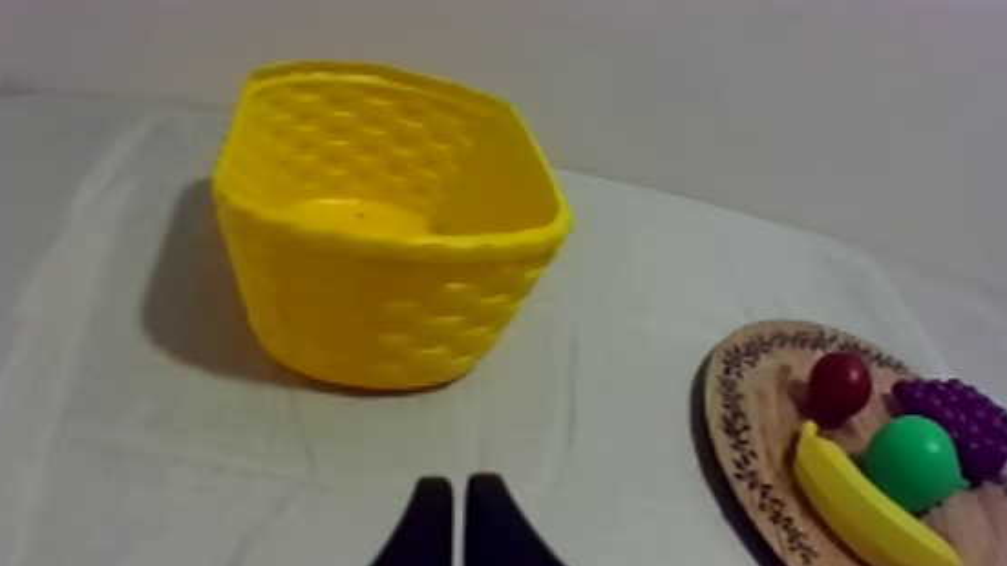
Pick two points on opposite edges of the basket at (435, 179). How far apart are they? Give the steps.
Physical size ≈ 17.2 cm
Edge pixels: (214, 188), (542, 270)
Size in pixels = √((542 - 214)² + (270 - 188)²) = 338 px
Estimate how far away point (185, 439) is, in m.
0.350
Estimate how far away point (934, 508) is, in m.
0.431
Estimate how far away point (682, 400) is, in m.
0.468
